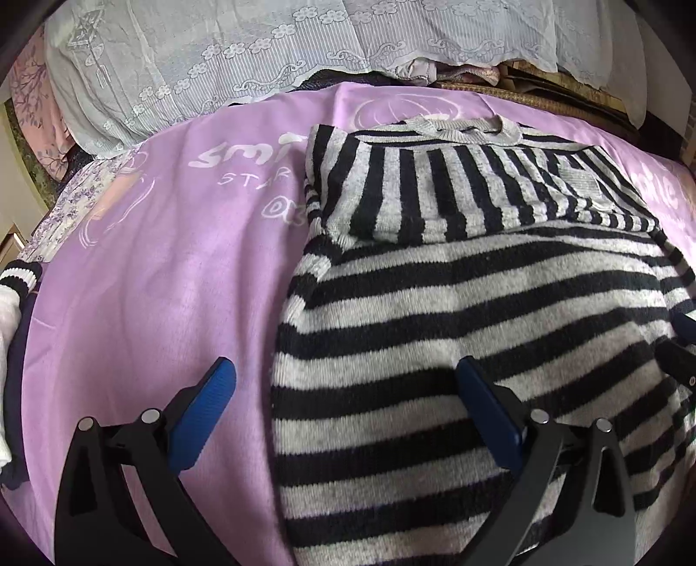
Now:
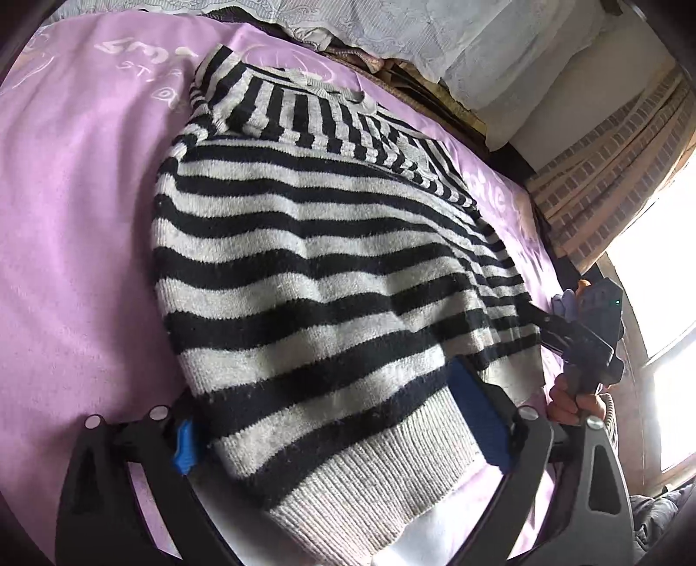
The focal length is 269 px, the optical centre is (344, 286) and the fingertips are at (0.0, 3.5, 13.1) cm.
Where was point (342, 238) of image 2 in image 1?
[517, 376]
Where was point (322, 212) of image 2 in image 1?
[491, 342]
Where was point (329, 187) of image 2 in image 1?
[498, 296]
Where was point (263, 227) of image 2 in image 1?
[414, 397]
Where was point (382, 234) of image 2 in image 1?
[569, 353]
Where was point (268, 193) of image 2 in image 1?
[417, 341]
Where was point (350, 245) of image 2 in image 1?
[527, 384]
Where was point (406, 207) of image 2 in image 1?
[594, 287]
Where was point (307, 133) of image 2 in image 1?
[456, 214]
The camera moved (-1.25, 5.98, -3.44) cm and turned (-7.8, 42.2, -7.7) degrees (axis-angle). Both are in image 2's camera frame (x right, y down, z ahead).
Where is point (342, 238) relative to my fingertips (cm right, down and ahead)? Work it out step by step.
Same point in image 1: (517, 376)
Lens distortion: too large to triangulate
Depth by eye ≈ 16.4 cm
Right of the camera = (x - centre x) × depth / focal length = (342 - 344) × 16.4 / 269 = -0.1 cm
Down from the camera = (y - centre y) × depth / focal length = (238 - 286) × 16.4 / 269 = -2.9 cm
From the fingertips = (right, down, depth) - fingertips = (-0.1, -2.9, 16.4) - (0.0, 3.5, 13.1) = (-0.1, -6.4, 3.3) cm
Between the fingers? no
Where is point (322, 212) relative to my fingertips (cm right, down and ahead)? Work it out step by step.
Same point in image 1: (491, 342)
Lens distortion: too large to triangulate
Depth by eye ≈ 16.6 cm
Right of the camera ≈ -1.4 cm
Down from the camera ≈ -4.8 cm
From the fingertips = (right, down, depth) - fingertips = (-1.4, -4.8, 16.6) - (0.0, 3.5, 13.1) = (-1.4, -8.3, 3.5) cm
Between the fingers? no
